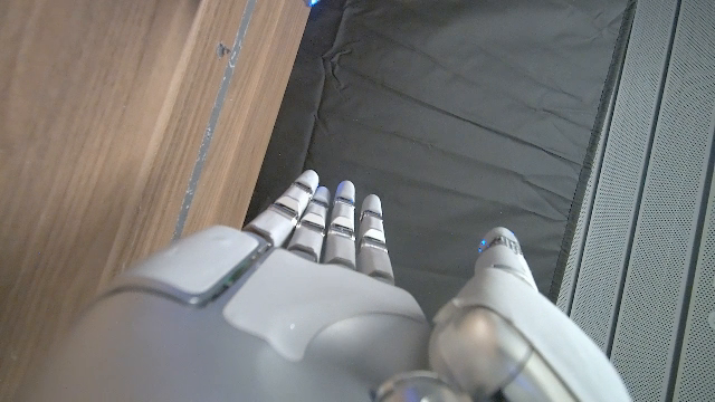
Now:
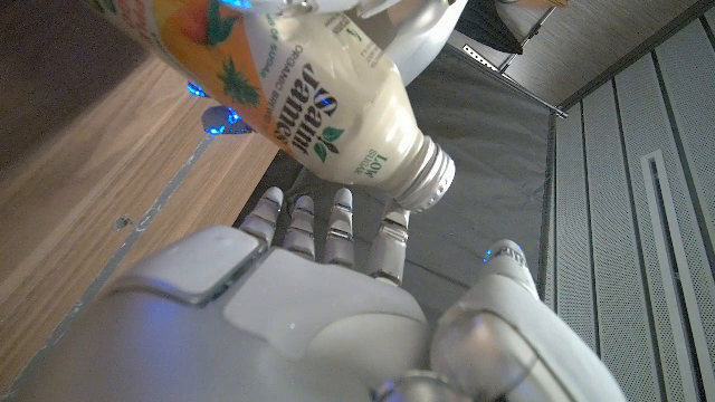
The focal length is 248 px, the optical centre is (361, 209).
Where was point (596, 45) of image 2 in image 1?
out of view
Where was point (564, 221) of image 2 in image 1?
[632, 73]
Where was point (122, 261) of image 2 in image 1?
[225, 97]
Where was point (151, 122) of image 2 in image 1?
out of view
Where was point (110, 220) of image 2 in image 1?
[214, 43]
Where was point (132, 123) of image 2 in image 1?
out of view
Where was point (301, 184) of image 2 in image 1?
[342, 42]
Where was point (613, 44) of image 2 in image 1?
out of view
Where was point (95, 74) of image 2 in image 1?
out of view
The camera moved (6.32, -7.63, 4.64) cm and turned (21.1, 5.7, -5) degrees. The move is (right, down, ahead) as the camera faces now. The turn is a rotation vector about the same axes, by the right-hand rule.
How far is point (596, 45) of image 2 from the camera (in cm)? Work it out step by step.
Match in image 1: out of view, so can't triangulate
Depth by eye ≈ 160.2 cm
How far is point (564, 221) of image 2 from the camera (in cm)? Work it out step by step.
Match in image 1: (632, 73)
Lens distortion: small, but non-square pixels can throw off triangulation
Depth by eye ≈ 155.0 cm
